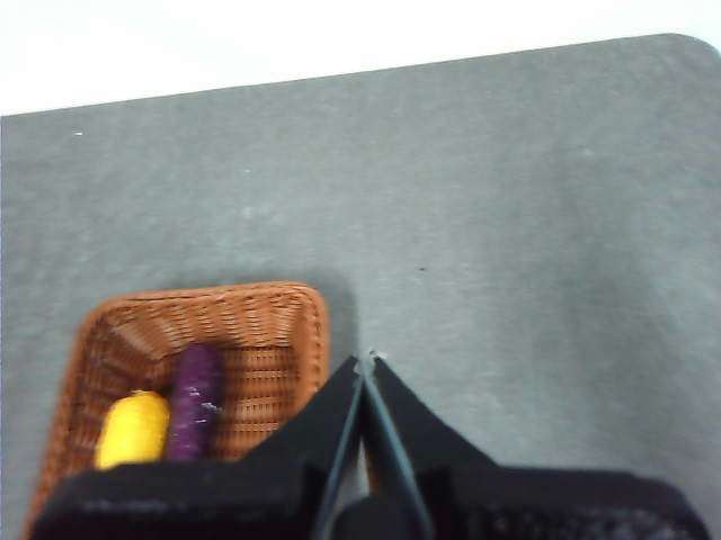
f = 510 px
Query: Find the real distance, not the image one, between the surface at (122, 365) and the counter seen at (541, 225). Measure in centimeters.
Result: 38.9 cm
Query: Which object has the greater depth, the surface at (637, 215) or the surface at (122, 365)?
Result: the surface at (637, 215)
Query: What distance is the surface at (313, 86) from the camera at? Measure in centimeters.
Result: 60.5 cm
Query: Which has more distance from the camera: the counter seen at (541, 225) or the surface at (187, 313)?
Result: the counter seen at (541, 225)
